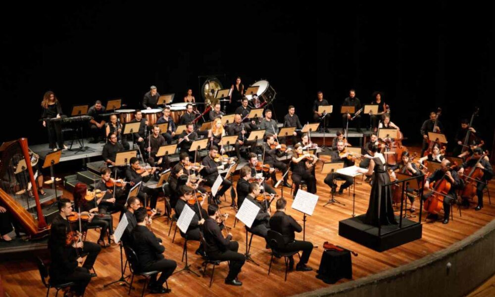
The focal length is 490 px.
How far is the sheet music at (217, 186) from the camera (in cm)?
812.5
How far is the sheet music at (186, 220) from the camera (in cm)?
645.3
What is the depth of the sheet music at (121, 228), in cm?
613.3
